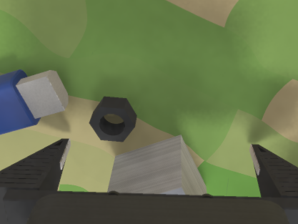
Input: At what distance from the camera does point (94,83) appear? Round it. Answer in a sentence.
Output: Point (94,83) appears at a camera distance of 18 cm.
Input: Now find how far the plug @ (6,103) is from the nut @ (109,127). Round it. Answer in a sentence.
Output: The Euclidean distance from the nut @ (109,127) to the plug @ (6,103) measures 5 cm.
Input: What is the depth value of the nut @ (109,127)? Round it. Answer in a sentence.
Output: The range from the camera to the nut @ (109,127) is 19 cm.
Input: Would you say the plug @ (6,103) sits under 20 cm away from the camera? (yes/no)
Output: yes
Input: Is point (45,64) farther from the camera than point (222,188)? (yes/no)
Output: no
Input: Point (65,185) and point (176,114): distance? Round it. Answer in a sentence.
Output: The real-world distance between point (65,185) and point (176,114) is approximately 8 cm.
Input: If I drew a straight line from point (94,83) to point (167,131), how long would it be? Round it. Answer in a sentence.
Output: The distance separating point (94,83) and point (167,131) is roughly 4 cm.
